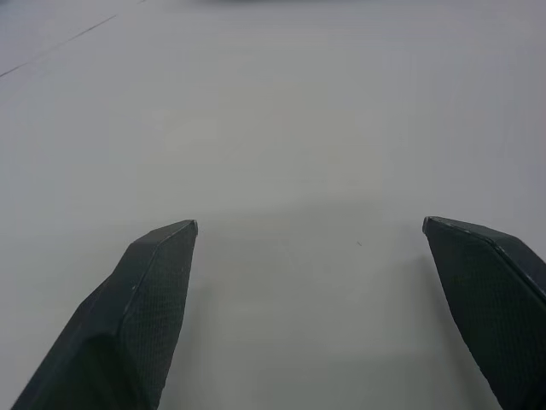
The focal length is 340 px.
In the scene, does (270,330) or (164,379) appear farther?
(270,330)

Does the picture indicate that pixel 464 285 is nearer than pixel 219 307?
Yes

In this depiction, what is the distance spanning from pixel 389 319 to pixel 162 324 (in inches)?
2.66

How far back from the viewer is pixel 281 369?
98mm

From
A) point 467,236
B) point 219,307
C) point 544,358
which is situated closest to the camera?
point 544,358

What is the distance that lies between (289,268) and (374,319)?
0.106 feet

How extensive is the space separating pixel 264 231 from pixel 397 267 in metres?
0.049

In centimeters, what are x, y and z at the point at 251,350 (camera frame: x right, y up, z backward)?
(-0.7, -4.4, -10.1)

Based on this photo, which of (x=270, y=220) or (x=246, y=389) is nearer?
(x=246, y=389)

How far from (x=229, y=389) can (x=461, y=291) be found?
6.7 cm

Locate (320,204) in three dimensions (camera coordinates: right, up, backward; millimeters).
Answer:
(19, 1, -135)

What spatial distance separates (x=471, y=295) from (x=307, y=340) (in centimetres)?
4.8

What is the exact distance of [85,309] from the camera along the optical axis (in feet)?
0.195

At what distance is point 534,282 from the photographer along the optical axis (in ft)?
0.198

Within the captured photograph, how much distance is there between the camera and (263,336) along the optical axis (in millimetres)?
104

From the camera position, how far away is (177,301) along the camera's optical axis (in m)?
0.082

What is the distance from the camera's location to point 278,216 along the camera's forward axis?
5.27 inches

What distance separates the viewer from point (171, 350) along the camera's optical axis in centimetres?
7.6

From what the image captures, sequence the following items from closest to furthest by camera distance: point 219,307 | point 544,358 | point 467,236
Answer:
point 544,358 → point 467,236 → point 219,307

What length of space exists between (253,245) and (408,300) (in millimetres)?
56

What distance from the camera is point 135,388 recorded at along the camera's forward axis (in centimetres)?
6.1

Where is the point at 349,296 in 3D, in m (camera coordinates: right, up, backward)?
(0.025, -0.030, -0.110)

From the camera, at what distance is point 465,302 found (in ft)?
0.260
